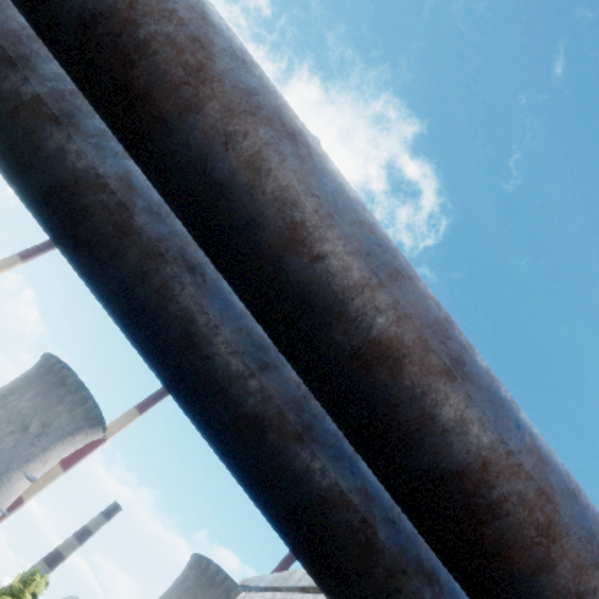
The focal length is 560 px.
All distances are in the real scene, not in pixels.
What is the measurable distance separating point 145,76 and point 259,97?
0.37 m

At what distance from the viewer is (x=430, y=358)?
1.82 metres

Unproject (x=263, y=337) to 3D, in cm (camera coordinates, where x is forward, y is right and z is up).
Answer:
(279, -17, -19)

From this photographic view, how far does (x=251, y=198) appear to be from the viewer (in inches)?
71.9

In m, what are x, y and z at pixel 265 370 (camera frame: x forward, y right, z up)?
(2.69, -0.16, -0.34)

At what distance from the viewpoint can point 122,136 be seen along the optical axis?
2.00 m

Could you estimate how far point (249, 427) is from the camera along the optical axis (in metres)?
2.62

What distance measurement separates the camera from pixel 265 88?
6.35 ft

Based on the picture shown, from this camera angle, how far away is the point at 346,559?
2.60 meters

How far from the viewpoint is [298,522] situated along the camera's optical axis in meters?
2.63

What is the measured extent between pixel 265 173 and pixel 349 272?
0.42 meters

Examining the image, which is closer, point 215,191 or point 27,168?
point 215,191

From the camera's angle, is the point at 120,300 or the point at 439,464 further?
the point at 120,300

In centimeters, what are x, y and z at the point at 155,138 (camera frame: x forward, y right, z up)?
(188, -47, 53)

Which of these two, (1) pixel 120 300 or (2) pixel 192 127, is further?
(1) pixel 120 300

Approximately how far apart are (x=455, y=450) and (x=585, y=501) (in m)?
0.56

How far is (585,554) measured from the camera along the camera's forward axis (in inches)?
71.3

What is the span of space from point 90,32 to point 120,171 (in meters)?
0.92

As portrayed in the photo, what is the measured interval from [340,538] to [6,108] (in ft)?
8.26

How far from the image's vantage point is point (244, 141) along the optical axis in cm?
183

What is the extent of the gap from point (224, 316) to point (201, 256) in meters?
0.34
